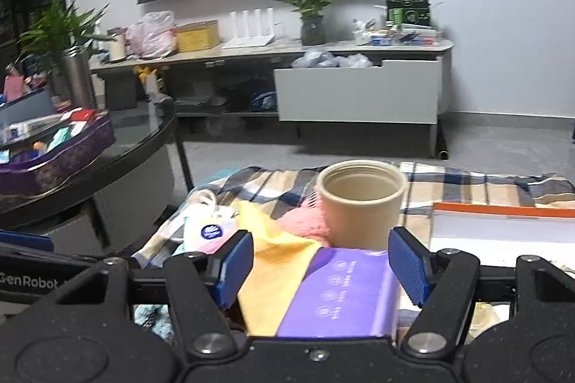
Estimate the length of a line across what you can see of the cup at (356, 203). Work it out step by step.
True size ≈ 7.3 cm
Edges: (321, 201), (400, 207)
Size in the image = √((400 - 321)² + (207 - 201)²) = 79 px
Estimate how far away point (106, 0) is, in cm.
183.8
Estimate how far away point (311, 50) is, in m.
1.287
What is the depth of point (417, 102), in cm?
122.2
